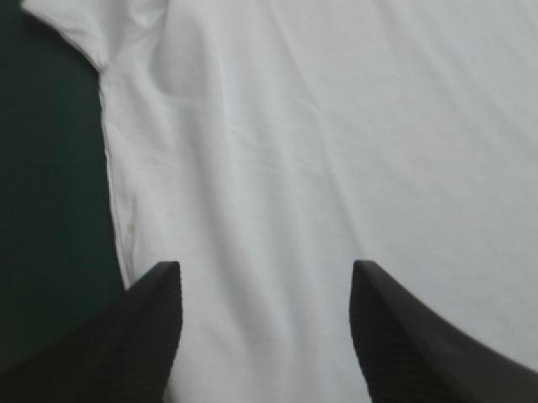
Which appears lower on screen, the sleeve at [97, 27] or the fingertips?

The fingertips.

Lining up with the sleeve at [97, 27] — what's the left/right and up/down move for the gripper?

0.110 m to the left, 0.069 m up.

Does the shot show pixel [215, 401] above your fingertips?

No.

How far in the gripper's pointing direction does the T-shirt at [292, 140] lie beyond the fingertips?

0.171 m.

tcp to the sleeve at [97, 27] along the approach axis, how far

0.195 m.

